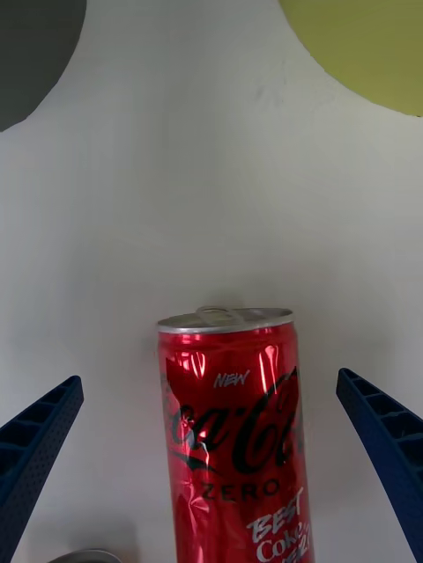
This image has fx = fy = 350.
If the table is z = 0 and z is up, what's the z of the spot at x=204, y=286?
0.0 cm
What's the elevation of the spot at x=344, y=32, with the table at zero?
2.5 cm
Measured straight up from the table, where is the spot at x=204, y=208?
0.0 cm
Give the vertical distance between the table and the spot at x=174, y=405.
4.6 cm
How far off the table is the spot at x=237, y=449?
5.4 cm
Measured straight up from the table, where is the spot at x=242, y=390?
5.4 cm
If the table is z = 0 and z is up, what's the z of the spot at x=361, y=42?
2.6 cm
